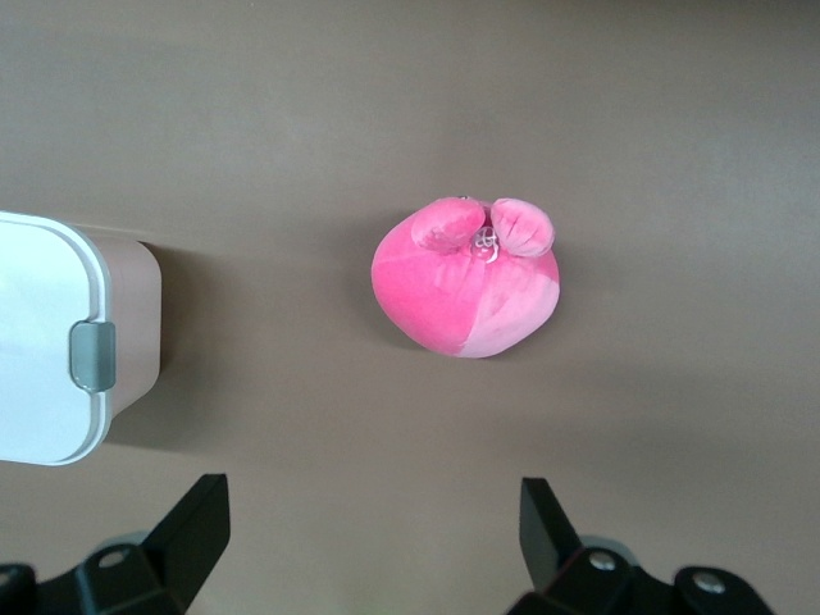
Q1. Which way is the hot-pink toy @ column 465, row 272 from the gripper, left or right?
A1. Right, as far as I can tell.

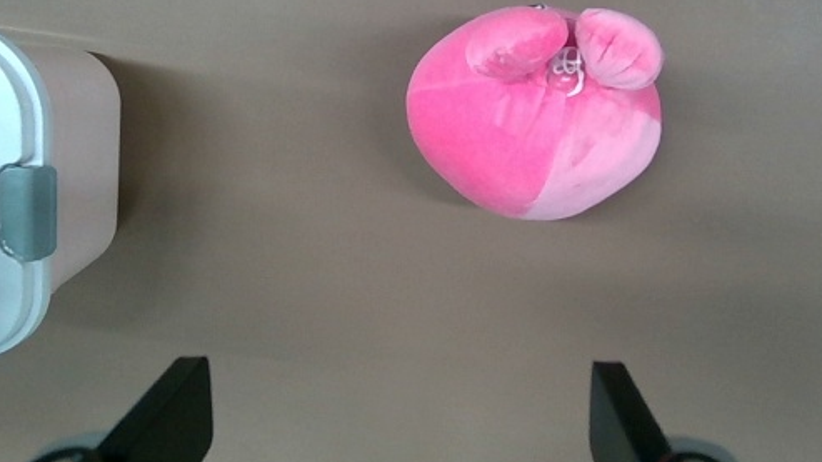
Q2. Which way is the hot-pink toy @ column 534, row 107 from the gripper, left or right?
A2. Right, as far as I can tell.

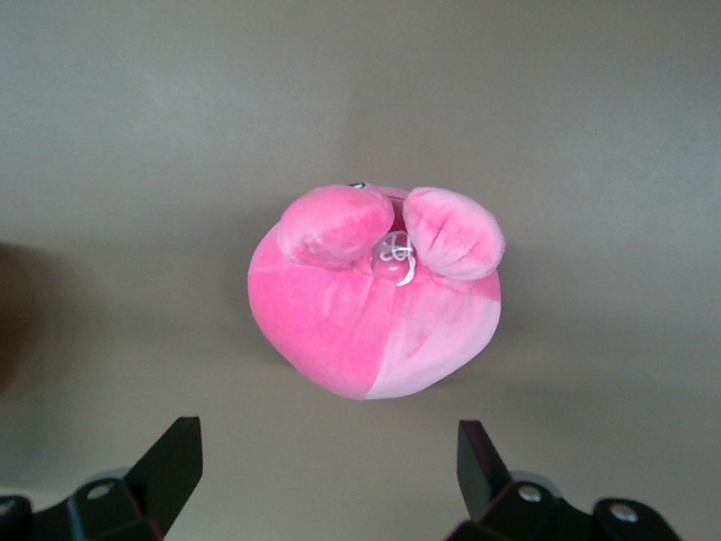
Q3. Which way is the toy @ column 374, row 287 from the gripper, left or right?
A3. Right, as far as I can tell.

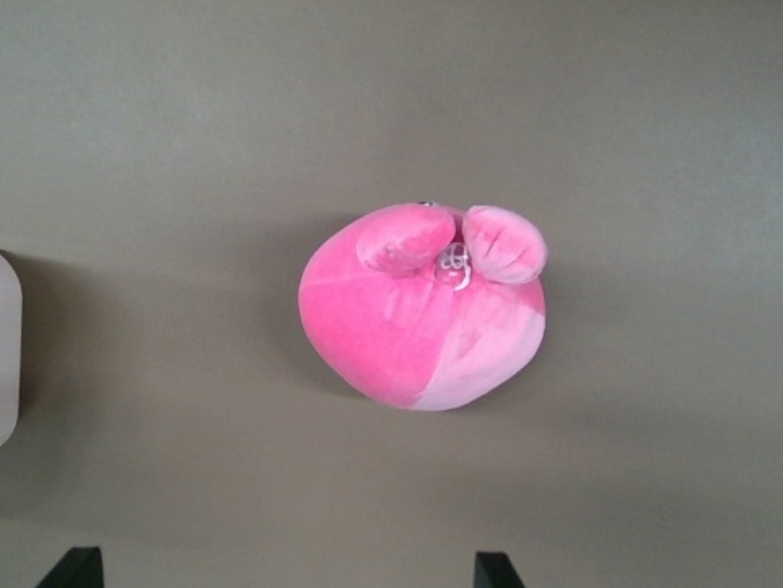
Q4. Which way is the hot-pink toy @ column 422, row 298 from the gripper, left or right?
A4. Right, as far as I can tell.

